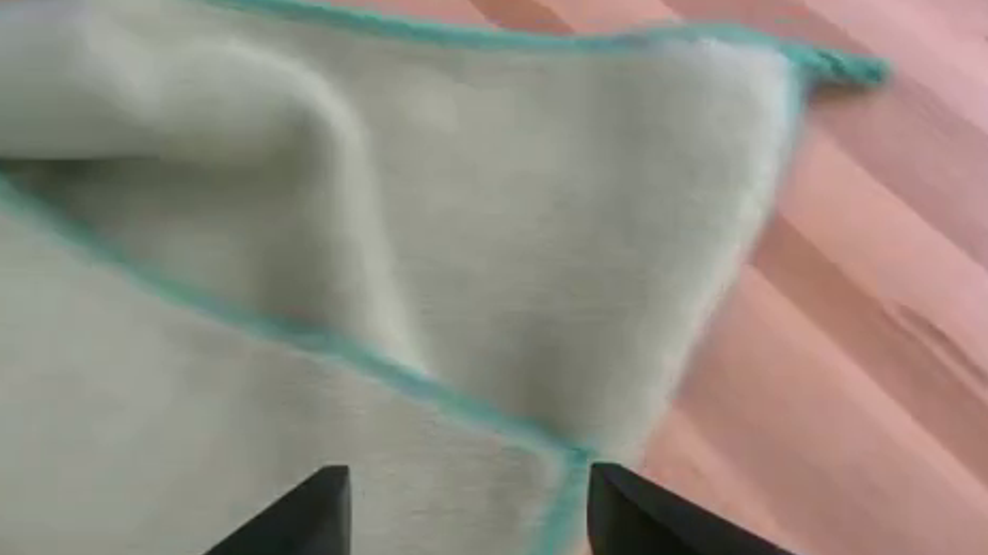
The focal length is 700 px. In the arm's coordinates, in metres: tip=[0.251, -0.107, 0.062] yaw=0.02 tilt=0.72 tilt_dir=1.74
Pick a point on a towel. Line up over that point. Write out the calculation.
Towel: at (169, 246)
Spot straight below the gripper: (488, 549)
Offset right in the image ≈ -0.097 m
Offset up in the image ≈ 0.094 m
Image right, in the arm's axes = (cos(yaw), sin(yaw)) = (cos(0.02), sin(0.02)) = (1.000, 0.020)
Image up, in the arm's axes = (-sin(yaw), cos(yaw)) = (-0.020, 1.000)
Move = offset right · image right + offset up · image up = -0.097 · (1.000, 0.020) + 0.094 · (-0.020, 1.000) = (-0.099, 0.092) m
Target = tip + move = (0.251, -0.107) + (-0.099, 0.092) = (0.152, -0.015) m
Distance to move = √((-0.099)² + 0.092²) = 0.135 m
Already lined up (within 0.02 m)? 0.135 ≥ 0.02, so no
